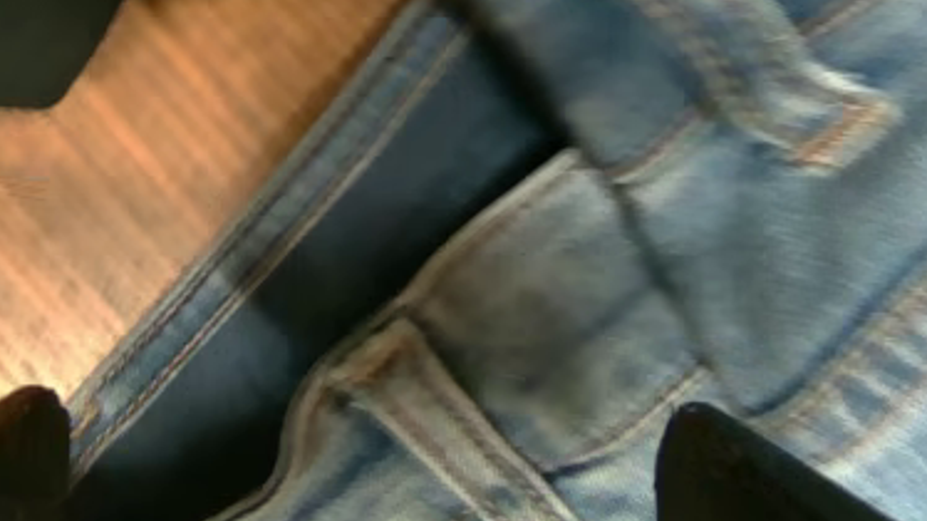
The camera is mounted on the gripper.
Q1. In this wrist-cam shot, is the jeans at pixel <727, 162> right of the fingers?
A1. yes

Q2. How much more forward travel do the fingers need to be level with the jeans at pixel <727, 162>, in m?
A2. Roughly 0.044 metres ahead of the tips.

